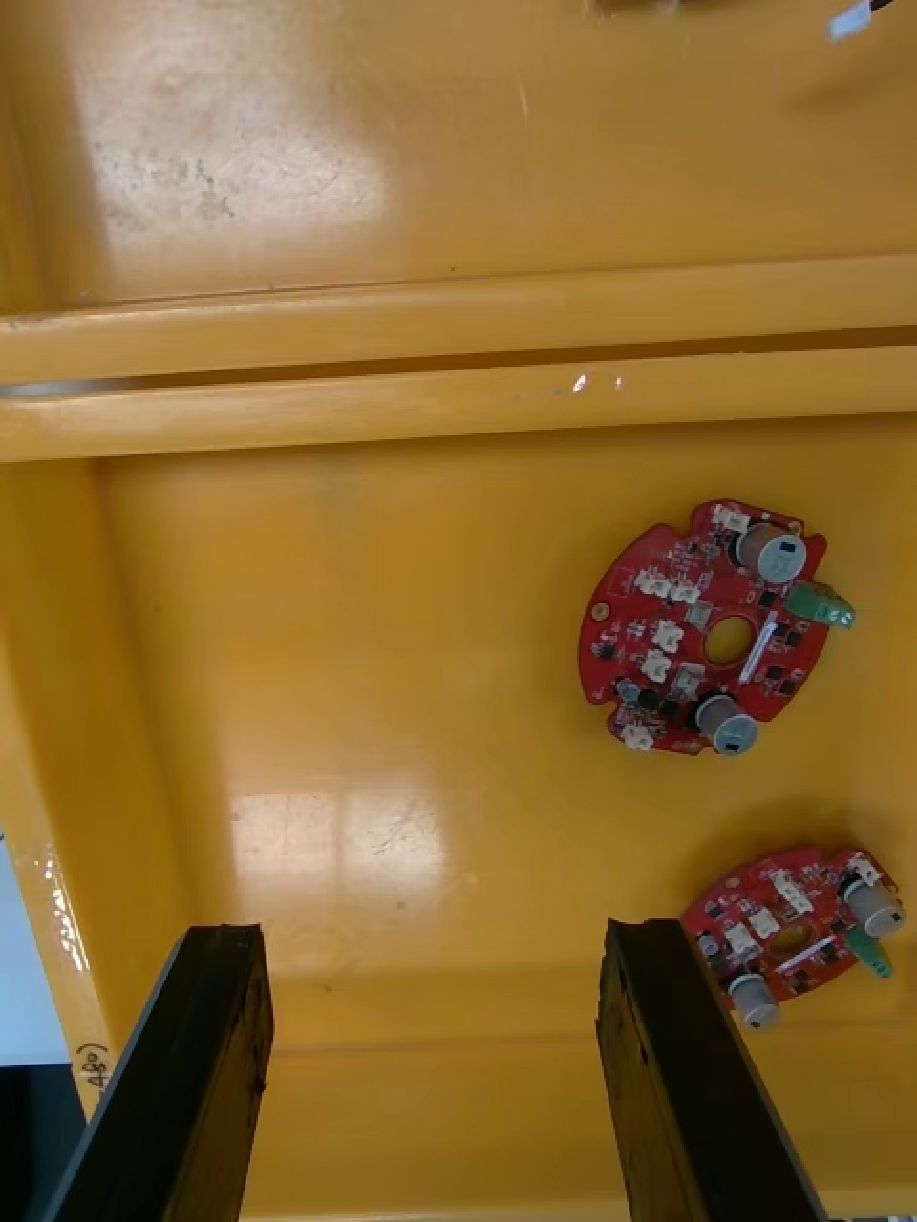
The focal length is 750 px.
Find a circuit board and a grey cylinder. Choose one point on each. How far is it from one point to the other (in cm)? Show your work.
Circuit board: pixel (644, 634), depth ~ 24.9 cm
Grey cylinder: pixel (772, 554), depth ~ 22.8 cm
Gap in the image plane ~ 4.2 cm
Depth gap = 24.9 - 22.8 = 2.1 cm
Straight-line distance = sqrt(gap in the image plane**2 + depth gap**2) = sqrt(4.2**2 + 2.1**2) = 4.7 cm
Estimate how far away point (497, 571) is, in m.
0.26
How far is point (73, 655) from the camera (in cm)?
23.4
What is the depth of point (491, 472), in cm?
24.5
